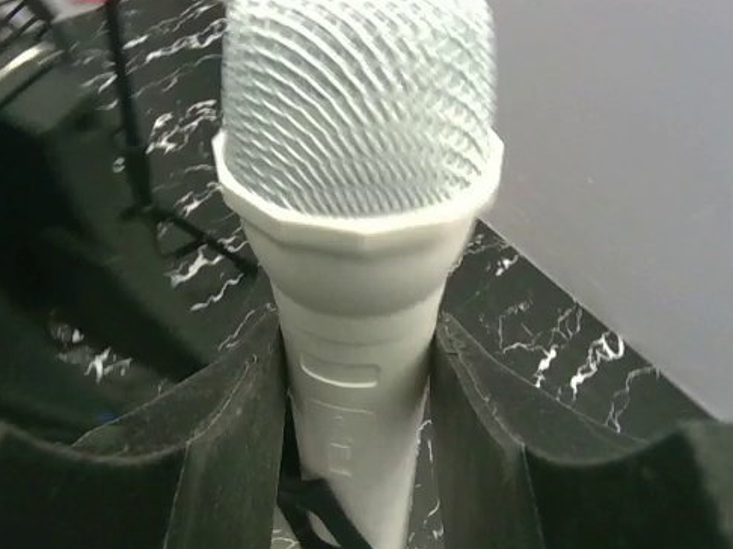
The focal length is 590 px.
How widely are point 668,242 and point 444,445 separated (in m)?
0.491

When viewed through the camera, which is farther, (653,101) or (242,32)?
(653,101)

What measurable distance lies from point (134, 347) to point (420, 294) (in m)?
0.106

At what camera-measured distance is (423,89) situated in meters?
0.083

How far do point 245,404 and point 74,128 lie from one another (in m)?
0.088

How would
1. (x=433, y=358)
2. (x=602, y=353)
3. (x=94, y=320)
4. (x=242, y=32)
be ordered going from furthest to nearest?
(x=602, y=353), (x=94, y=320), (x=433, y=358), (x=242, y=32)

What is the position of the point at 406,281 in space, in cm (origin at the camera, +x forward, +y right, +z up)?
(10.1, 0.7, -0.1)

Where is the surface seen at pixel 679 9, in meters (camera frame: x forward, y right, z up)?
(0.426, 0.232, 0.196)

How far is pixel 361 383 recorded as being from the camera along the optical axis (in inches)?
4.73

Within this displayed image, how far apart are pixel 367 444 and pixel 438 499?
385mm

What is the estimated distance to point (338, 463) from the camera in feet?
0.457

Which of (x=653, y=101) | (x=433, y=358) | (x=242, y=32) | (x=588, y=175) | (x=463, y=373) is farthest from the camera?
(x=588, y=175)

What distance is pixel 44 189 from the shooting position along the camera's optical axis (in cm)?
13.9

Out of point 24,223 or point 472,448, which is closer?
point 472,448

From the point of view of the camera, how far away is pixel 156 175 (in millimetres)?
610

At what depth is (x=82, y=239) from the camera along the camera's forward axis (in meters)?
0.149

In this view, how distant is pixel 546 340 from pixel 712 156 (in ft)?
0.742

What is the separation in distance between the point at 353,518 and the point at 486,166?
10.1 centimetres

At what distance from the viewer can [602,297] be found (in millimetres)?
610

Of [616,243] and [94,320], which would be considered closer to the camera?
[94,320]

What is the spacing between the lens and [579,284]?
62.2 centimetres

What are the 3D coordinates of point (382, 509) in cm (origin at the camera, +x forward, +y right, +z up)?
(15.3, 0.4, -6.0)

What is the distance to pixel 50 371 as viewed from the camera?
0.146m
